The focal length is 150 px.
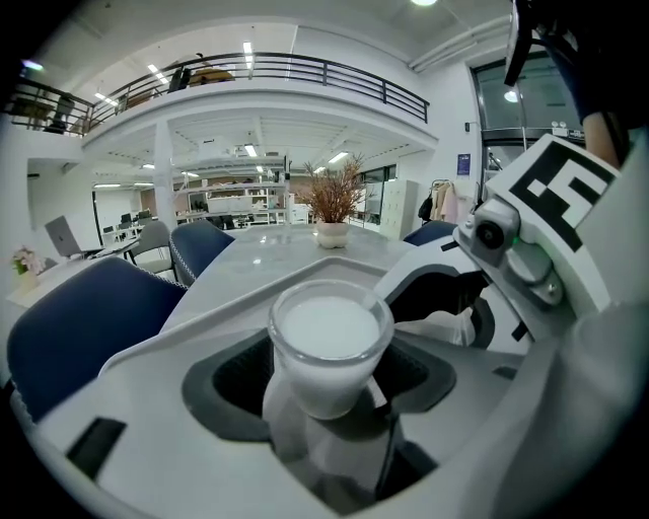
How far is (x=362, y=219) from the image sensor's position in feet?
18.26

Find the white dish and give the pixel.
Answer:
[242, 295]

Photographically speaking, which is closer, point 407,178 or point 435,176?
point 435,176

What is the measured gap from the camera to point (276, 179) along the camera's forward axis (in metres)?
2.31

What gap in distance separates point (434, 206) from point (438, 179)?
2.224ft

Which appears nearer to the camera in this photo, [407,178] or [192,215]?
[192,215]

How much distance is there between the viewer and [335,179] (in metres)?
0.38

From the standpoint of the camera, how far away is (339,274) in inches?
11.30

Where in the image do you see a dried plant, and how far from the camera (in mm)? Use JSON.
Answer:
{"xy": [331, 203], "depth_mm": 409}

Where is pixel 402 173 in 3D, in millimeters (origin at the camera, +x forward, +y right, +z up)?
(3929, 2297, 2483)

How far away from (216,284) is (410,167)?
494.3 centimetres

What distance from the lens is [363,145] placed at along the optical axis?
3.83 m

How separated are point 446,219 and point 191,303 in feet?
11.75

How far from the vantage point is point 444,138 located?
2415mm

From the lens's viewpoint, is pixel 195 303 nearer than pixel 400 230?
Yes

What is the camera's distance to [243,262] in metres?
0.37

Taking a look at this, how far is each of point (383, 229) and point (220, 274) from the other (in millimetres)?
4670

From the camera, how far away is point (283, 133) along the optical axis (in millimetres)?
3074

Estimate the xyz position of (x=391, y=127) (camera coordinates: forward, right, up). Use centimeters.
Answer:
(228.7, 130.2, 252.2)
